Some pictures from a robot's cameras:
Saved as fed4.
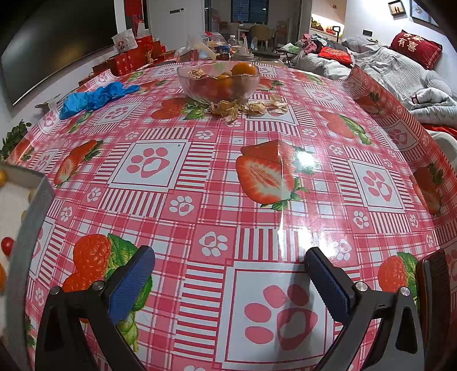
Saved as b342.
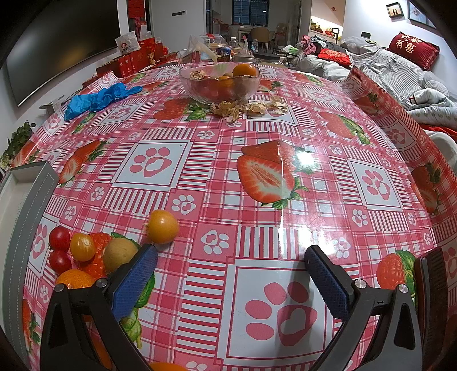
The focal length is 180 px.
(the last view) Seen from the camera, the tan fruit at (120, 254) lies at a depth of 9.7 cm.
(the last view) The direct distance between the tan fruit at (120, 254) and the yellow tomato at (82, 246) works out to 3.8 cm.
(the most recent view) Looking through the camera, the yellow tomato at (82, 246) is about 9.4 cm away.
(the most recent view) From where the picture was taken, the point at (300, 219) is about 13.0 cm away.
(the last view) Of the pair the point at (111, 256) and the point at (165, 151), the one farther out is the point at (165, 151).
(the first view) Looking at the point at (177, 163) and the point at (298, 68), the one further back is the point at (298, 68).
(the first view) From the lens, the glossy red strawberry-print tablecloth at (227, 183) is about 15.1 cm away.
